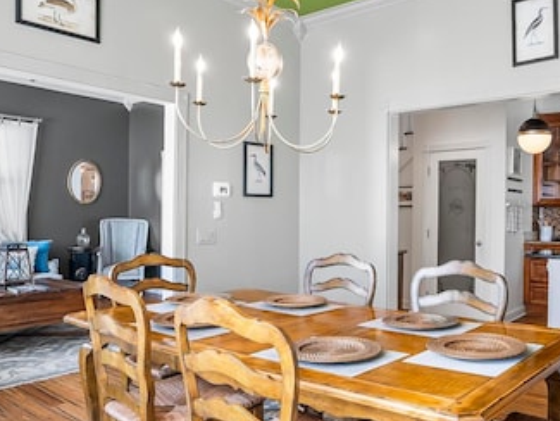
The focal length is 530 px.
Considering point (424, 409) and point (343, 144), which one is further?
point (343, 144)

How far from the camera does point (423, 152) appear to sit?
6135mm

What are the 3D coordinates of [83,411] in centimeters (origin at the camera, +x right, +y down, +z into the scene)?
(-117, 124, 354)

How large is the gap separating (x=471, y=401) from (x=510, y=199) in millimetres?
5071

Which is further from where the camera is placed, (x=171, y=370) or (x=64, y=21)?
(x=64, y=21)

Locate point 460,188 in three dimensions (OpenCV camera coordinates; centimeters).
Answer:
(206, -25, 582)

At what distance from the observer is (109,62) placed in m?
3.79

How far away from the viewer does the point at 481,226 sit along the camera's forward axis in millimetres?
5612

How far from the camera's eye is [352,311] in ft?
8.27

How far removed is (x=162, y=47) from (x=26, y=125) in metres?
4.20

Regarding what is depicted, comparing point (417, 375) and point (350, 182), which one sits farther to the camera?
point (350, 182)

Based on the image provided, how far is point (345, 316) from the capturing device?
240cm

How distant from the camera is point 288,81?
4.80 metres

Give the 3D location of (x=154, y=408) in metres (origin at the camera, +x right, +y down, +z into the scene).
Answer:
(-0.43, 0.69, 1.98)

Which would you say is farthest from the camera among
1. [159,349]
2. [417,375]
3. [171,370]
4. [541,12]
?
[541,12]

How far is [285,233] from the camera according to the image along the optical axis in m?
4.78

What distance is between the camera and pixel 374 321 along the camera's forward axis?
2.26 m

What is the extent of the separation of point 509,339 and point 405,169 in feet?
15.4

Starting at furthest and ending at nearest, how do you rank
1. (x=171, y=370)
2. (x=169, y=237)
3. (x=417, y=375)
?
(x=169, y=237) → (x=171, y=370) → (x=417, y=375)

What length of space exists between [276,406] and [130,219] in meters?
5.29

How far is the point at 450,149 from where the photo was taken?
231 inches

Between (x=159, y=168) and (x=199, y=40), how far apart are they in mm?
3861

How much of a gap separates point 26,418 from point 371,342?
99.3 inches
